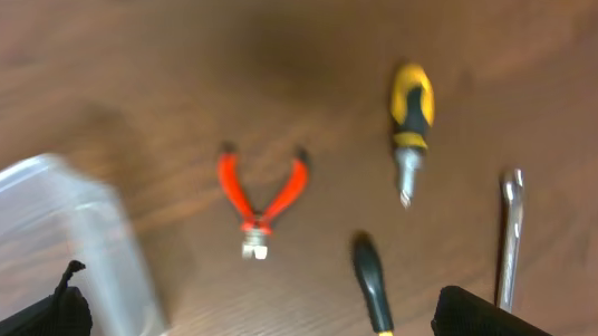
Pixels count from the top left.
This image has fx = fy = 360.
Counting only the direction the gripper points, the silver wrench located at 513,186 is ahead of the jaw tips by 21.0 centimetres.
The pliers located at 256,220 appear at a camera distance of 33.6 centimetres.
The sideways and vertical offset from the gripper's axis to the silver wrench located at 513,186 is 21.8 centimetres right and 6.0 centimetres down.
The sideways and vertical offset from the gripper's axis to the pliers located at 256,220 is 0.4 centimetres left and 9.9 centimetres down.
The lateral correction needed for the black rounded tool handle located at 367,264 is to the right.
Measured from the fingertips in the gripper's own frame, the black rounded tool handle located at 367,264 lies 9.3 centimetres right, 12.2 centimetres down and 18.5 centimetres forward.
